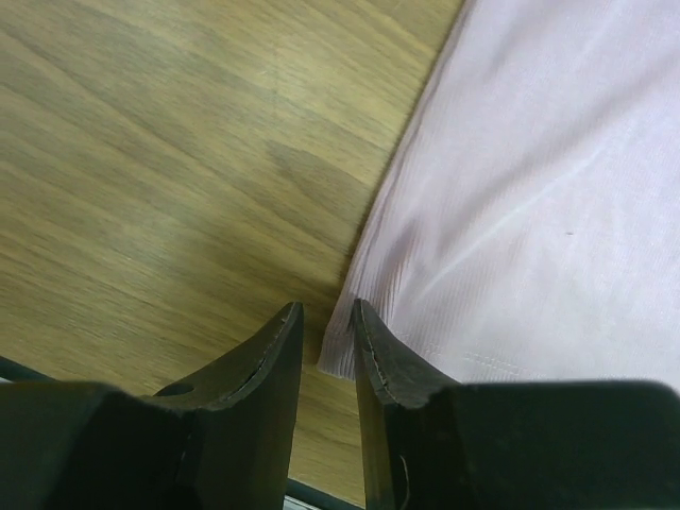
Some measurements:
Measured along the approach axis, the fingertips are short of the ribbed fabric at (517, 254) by 1.0 in.
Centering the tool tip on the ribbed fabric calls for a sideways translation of 2.9 in right.
